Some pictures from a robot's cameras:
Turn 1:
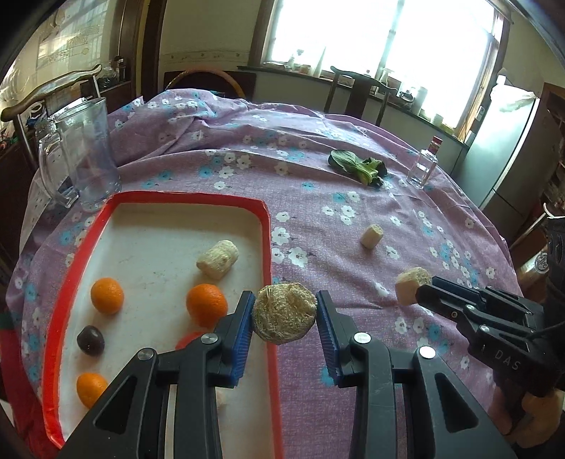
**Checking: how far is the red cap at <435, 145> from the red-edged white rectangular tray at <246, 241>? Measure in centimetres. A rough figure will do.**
48 cm

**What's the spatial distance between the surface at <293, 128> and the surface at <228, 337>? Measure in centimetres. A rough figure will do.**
57 cm

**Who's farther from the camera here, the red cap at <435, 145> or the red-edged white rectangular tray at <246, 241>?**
the red cap

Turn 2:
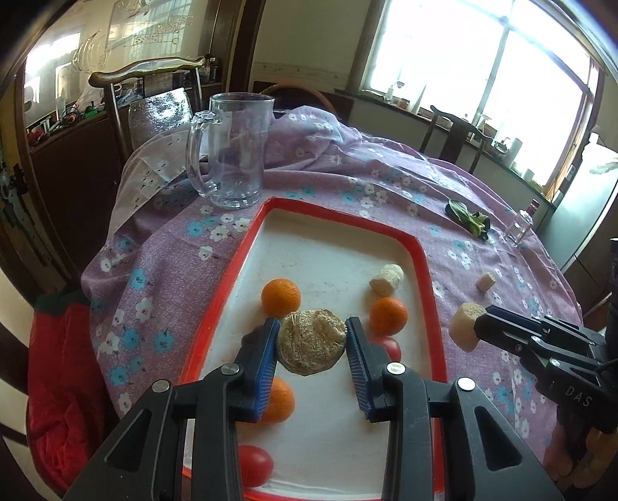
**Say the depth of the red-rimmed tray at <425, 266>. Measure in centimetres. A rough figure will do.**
27 cm

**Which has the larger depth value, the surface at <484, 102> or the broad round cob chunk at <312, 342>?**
the surface at <484, 102>

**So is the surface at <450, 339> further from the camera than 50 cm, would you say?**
no

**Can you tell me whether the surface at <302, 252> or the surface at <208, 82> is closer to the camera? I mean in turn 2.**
the surface at <302, 252>

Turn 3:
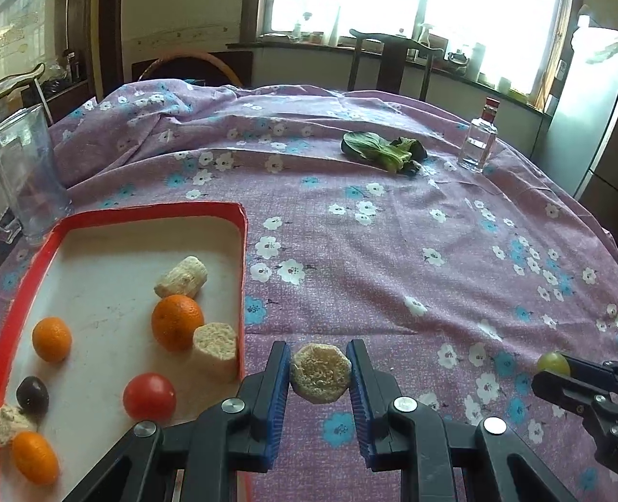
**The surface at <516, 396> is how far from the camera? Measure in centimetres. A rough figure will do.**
17 cm

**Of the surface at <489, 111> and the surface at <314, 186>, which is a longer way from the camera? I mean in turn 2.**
the surface at <489, 111>

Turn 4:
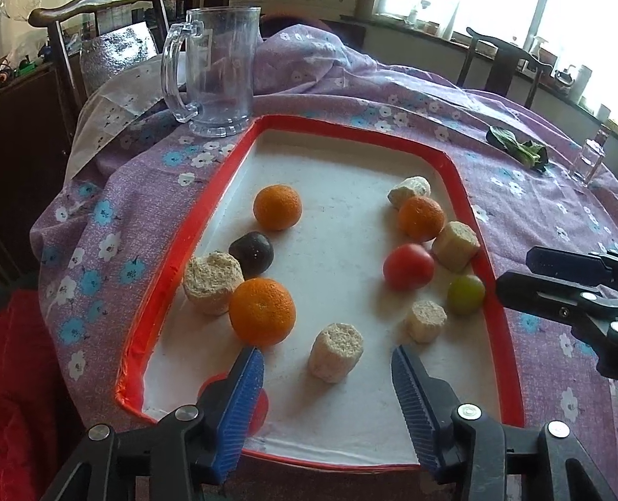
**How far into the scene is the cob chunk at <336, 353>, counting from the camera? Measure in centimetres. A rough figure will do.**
14 cm

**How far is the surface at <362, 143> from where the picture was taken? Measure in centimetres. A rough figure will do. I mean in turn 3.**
41 cm

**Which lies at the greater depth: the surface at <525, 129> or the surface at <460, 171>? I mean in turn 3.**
the surface at <525, 129>

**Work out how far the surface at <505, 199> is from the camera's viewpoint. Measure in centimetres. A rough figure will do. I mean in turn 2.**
130 cm

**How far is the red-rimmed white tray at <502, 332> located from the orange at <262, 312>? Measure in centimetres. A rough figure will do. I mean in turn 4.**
14 cm

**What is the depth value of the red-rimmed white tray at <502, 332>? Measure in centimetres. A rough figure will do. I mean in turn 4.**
16 cm

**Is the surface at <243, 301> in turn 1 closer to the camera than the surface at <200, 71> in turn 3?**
yes

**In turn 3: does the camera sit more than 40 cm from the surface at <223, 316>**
no

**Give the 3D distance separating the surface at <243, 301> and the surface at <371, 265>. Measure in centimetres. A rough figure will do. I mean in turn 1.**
20 cm

